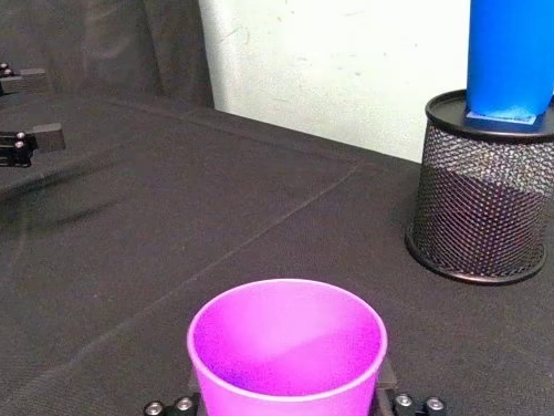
From the look of it, the spot at pixel [547, 114] is 25.7 centimetres from the camera.
The range from the camera to the spot at pixel [194, 120] is 58.6 centimetres.
Of the spot at pixel [510, 326] and the spot at pixel [301, 266], the lower depth value goes to the spot at pixel [510, 326].
Of the spot at pixel [283, 349] and the spot at pixel [168, 230], the shallower in depth is the spot at pixel [283, 349].
In the real scene, the spot at pixel [194, 120] and the spot at pixel [301, 266] are separated by 35.0 centimetres, point to point.
Seen from the camera, the spot at pixel [212, 188] lies at a depth of 41.1 centimetres.
The distance separating the spot at pixel [168, 230] and the spot at pixel [212, 188] is roughly 7.4 centimetres.
